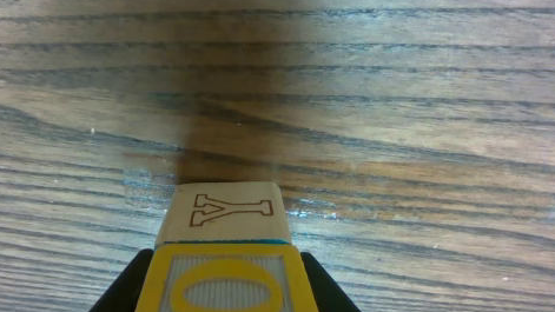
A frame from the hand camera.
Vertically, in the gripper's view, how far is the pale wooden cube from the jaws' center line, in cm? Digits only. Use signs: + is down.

-1.4

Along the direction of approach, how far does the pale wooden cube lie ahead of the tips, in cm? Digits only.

0.6

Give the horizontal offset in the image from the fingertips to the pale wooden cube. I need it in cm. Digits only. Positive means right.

-0.4

